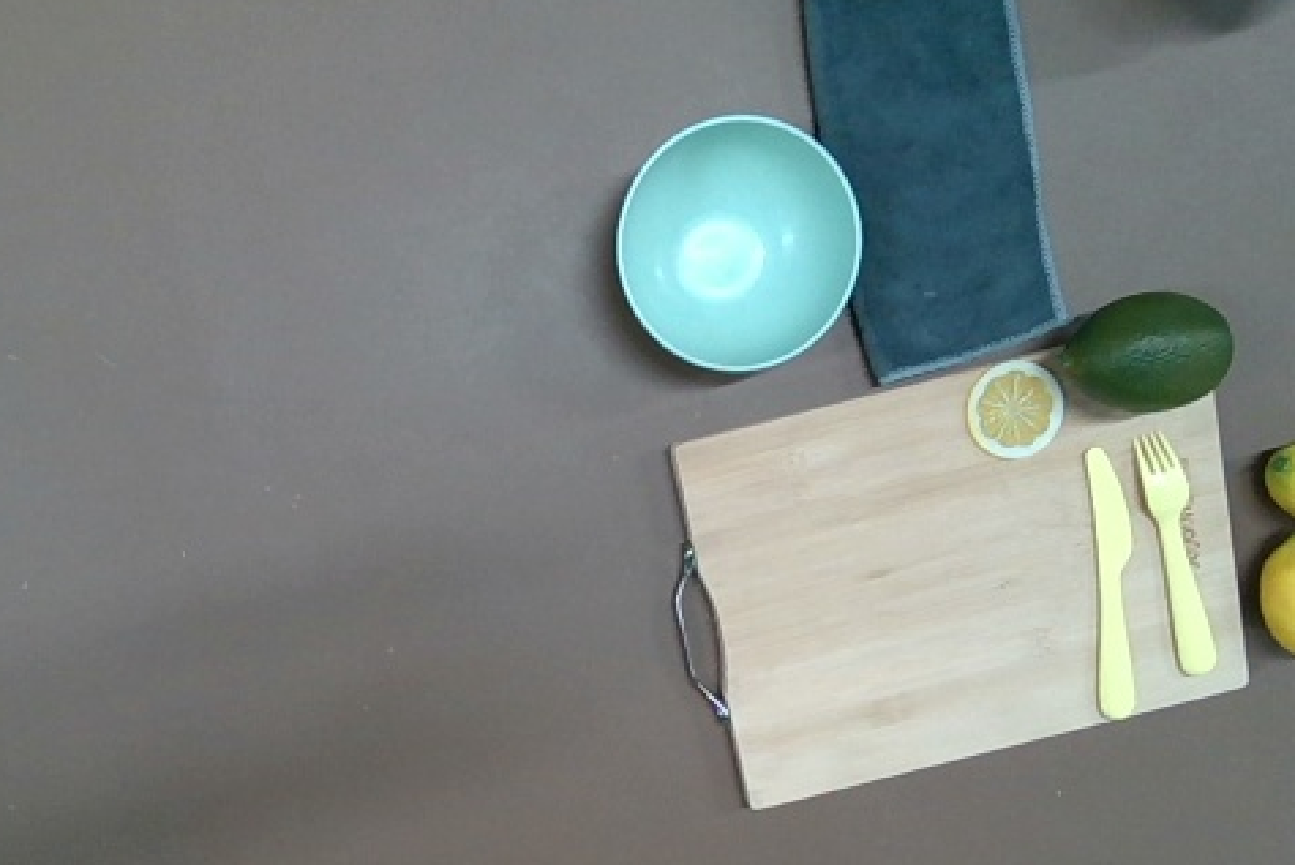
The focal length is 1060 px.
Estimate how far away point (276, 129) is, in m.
0.593
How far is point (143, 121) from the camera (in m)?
0.590
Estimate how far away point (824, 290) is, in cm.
58.3
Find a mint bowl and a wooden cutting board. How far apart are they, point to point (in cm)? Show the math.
Mint bowl: pixel (737, 241), depth ≈ 60.4 cm
Wooden cutting board: pixel (920, 596), depth ≈ 64.5 cm
Difference in the image plane ≈ 23.7 cm
Depth difference = 64.5 - 60.4 = 4.1 cm
Total distance = √(difference in the image plane² + depth difference²) = √(23.7² + 4.1²) = 24.1 cm
